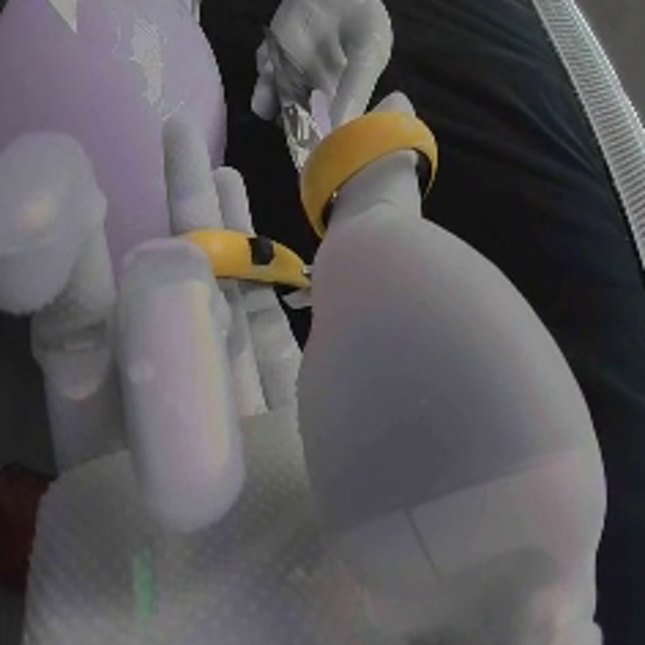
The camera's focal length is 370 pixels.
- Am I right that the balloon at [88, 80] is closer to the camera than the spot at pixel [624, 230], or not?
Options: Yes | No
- Yes
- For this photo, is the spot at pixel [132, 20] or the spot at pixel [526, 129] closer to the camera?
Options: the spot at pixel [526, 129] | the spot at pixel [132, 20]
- the spot at pixel [132, 20]
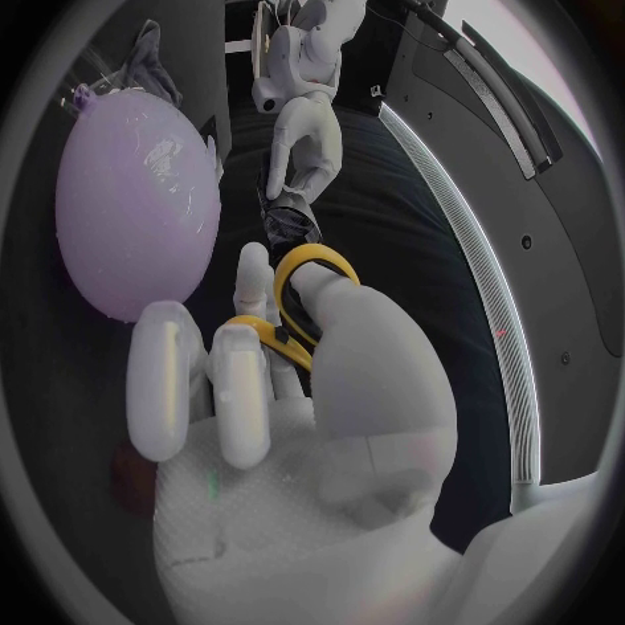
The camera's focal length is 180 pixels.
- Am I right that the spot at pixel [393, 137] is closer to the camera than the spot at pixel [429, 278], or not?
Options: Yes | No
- No
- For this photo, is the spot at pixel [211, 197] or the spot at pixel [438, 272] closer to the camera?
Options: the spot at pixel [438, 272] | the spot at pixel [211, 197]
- the spot at pixel [211, 197]
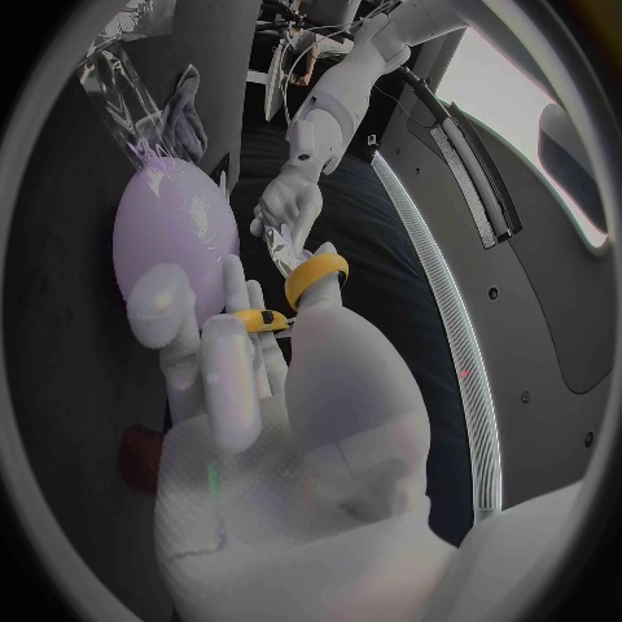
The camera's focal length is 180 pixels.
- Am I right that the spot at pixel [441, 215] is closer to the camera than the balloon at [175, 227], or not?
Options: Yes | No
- No
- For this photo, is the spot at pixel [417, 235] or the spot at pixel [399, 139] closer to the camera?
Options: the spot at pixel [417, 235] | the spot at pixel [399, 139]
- the spot at pixel [417, 235]
